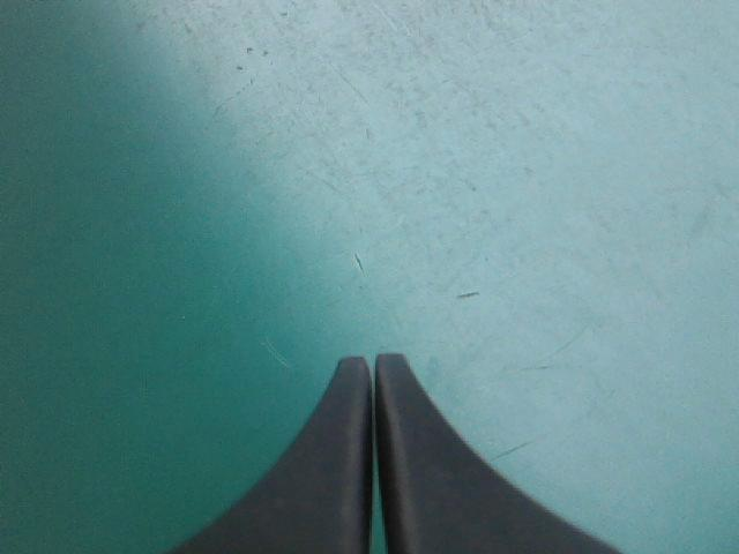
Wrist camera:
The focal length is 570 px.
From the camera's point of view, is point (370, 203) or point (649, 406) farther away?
point (370, 203)
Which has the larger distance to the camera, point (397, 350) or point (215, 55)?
point (215, 55)
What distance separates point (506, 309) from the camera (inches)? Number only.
9.4
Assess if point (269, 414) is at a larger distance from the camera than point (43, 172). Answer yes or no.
No.
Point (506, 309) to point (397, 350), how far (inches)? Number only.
1.9
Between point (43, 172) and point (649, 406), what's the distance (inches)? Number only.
12.5
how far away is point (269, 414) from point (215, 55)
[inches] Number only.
8.1
